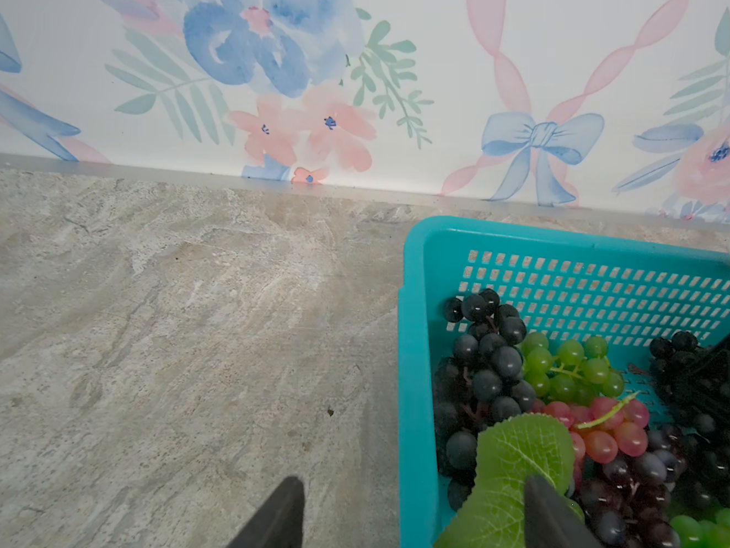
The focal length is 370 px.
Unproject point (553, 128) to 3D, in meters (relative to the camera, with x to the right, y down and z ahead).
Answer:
(0.214, -0.154, 0.394)

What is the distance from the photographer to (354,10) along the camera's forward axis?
32.6 cm

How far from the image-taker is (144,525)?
9.04 inches

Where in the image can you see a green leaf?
[513,470]

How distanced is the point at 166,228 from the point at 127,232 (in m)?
0.029

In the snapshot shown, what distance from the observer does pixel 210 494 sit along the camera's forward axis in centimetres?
23.9

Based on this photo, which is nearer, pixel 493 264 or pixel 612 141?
pixel 493 264

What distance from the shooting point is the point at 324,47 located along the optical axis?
34.8cm

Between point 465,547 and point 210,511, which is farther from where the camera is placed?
point 210,511

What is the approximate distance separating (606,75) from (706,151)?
0.628ft

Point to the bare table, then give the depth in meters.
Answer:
(123, 342), 0.296 meters

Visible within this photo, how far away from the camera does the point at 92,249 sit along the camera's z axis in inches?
13.61

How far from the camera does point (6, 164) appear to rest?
15.87 inches

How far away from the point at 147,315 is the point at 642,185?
0.564 metres

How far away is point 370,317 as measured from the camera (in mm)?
324

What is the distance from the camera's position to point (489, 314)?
0.260 m

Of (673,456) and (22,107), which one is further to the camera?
(22,107)

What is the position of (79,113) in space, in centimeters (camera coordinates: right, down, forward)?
(-26.6, -14.3, 39.9)

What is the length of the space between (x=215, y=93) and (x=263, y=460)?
0.313 meters
